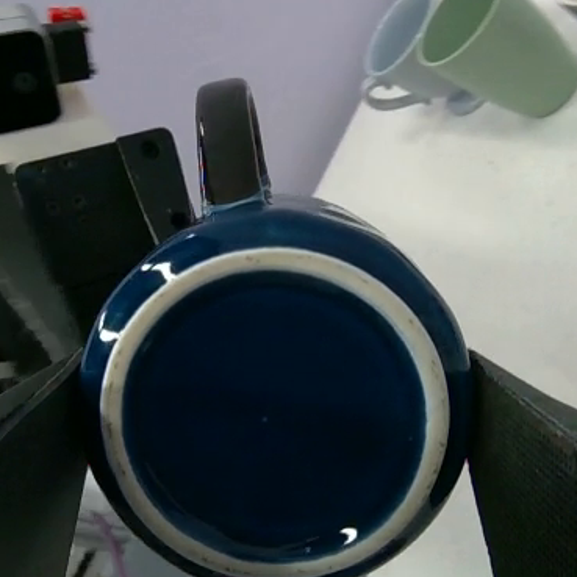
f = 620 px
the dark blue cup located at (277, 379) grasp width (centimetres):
7.3
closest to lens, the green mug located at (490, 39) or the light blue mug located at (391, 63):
green mug
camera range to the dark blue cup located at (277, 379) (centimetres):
11.5
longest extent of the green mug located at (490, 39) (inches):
4.7
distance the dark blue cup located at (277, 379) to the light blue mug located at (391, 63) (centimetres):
49.5
